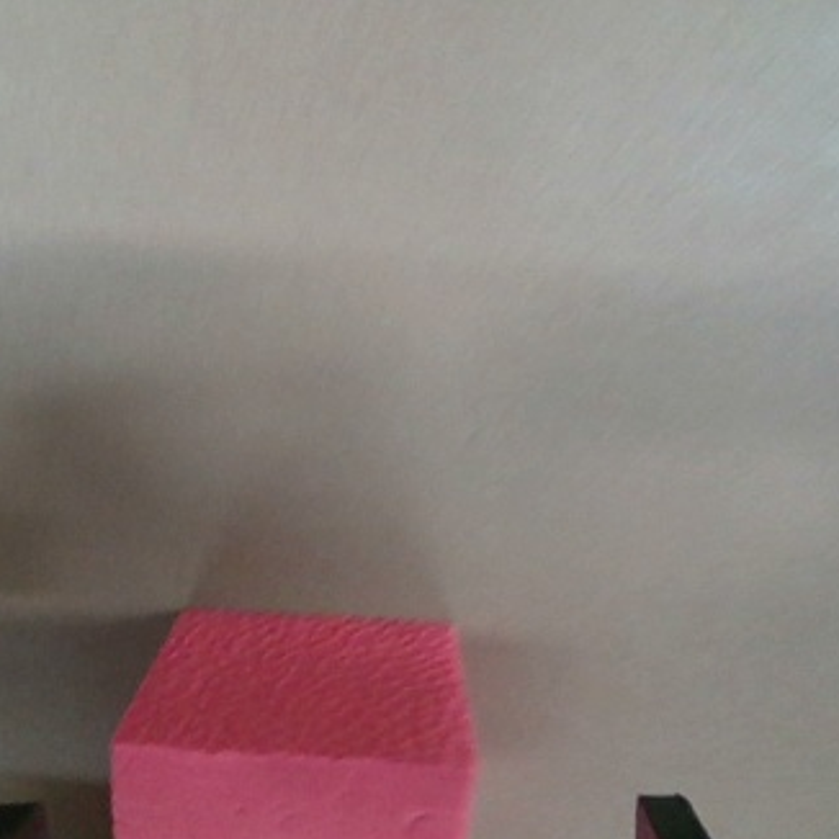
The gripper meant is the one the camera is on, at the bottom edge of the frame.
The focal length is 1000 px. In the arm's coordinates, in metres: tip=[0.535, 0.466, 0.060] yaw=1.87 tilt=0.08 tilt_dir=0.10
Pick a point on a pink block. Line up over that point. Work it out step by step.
Pink block: at (292, 752)
Going straight down, the gripper lands at: (344, 816)
Gap right in the picture: about -0.008 m
Gap up in the picture: about 0.013 m
Picture right, in the arm's axes = (cos(yaw), sin(yaw)) = (cos(1.87), sin(1.87)) = (-0.295, 0.956)
Picture up, in the arm's axes = (-sin(yaw), cos(yaw)) = (-0.956, -0.295)
Move = gap right * picture right + gap up * picture up = -0.008 * (-0.295, 0.956) + 0.013 * (-0.956, -0.295) = (-0.010, -0.011) m
Target = tip + move = (0.535, 0.466) + (-0.010, -0.011) = (0.525, 0.455) m
Length of the move = sqrt((-0.010)^2 + (-0.011)^2) = 0.015 m
Lined up already (within 0.02 m)? 0.015 < 0.02, so yes
